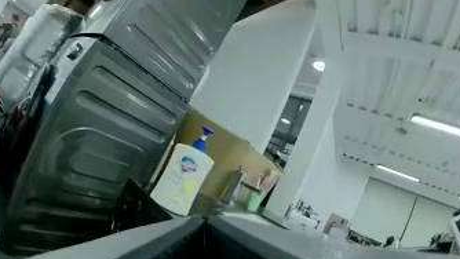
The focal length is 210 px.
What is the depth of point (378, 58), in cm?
213.4
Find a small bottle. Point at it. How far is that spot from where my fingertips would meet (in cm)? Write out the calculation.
Where the fingertips would meet: at (217, 207), depth ~ 11.0 cm
Small bottle: at (192, 174), depth ~ 43.6 cm
Ahead = object depth - fingertip depth = 43.6 - 11.0 = 32.6 cm
Right of the fingertips ~ -3.3 cm
Down from the fingertips ~ 8.1 cm
Straight-line distance = sqrt(ahead**2 + right**2 + down**2) = sqrt(32.6**2 + (-3.3)**2 + 8.1**2) = 33.8 cm
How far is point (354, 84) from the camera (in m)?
2.87
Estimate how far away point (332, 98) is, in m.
2.19
